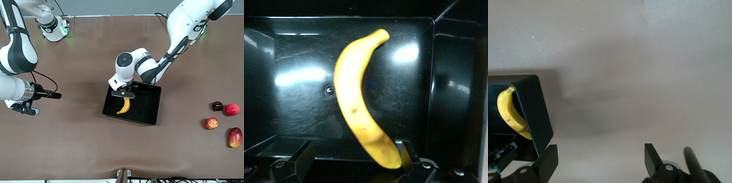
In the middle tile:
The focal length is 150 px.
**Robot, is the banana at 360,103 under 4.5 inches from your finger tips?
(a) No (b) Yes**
b

